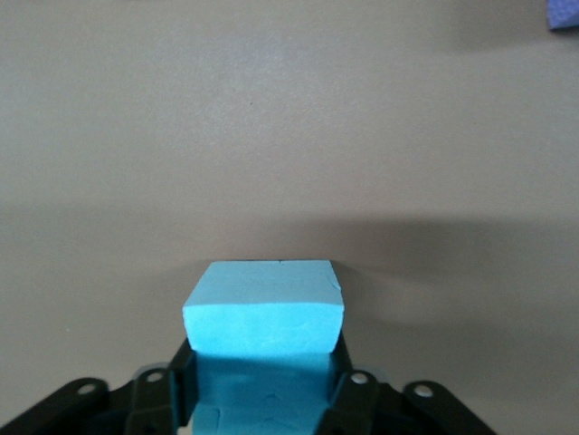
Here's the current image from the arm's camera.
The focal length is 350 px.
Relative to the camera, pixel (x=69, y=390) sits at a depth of 4.1 in.
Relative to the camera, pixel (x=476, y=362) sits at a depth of 7.5 in.
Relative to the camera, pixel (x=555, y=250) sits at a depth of 7.0 in.
